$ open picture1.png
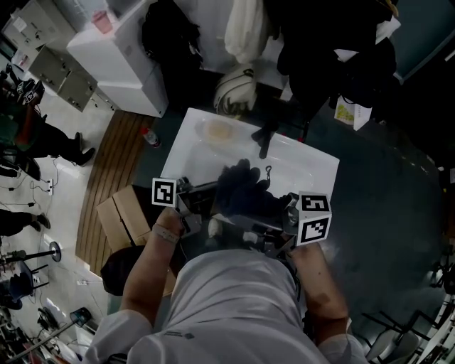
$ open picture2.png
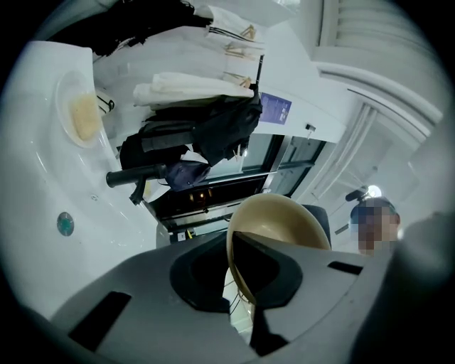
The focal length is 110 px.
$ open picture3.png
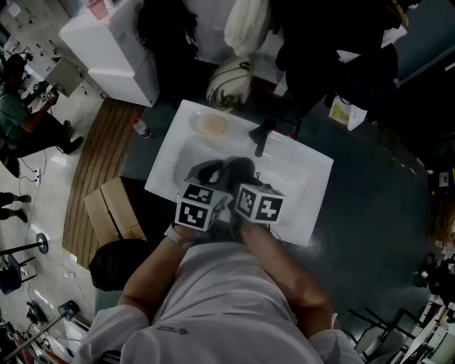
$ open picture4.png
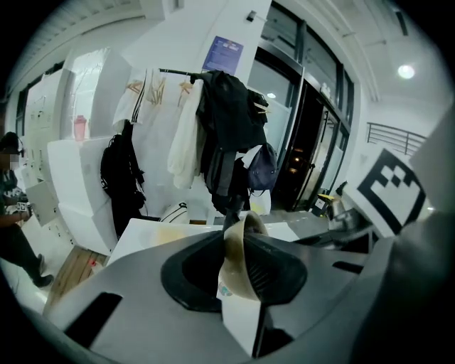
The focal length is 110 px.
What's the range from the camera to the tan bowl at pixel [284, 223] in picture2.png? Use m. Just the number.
0.13

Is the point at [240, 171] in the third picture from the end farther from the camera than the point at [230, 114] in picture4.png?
yes

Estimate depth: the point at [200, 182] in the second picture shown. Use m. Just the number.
1.76

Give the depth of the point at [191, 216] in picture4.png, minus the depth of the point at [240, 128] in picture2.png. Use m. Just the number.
0.53

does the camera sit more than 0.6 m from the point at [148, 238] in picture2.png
no

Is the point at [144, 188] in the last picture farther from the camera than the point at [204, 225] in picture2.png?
no

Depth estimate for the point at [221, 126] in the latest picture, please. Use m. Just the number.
0.54

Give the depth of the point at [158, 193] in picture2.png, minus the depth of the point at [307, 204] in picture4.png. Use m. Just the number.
-1.53

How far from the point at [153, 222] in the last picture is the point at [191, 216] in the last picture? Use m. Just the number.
0.94

